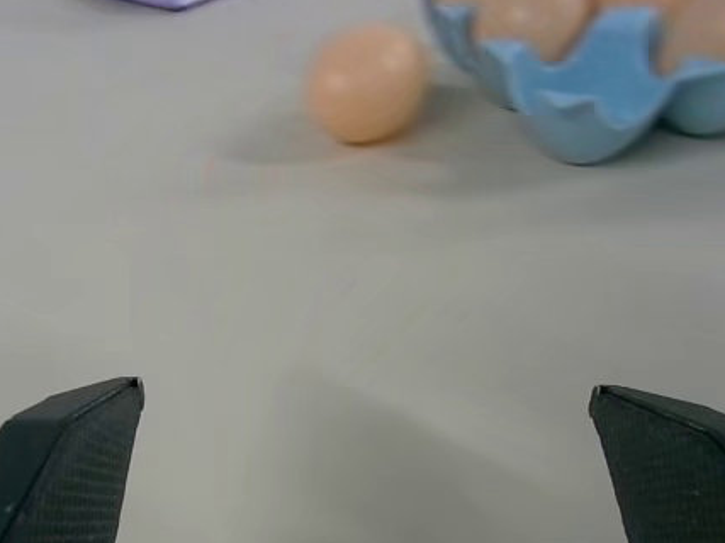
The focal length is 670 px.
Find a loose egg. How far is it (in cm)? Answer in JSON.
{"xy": [364, 82], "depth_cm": 23.0}
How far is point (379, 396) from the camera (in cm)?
15.8
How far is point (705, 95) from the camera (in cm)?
21.4
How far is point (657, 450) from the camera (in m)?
0.084
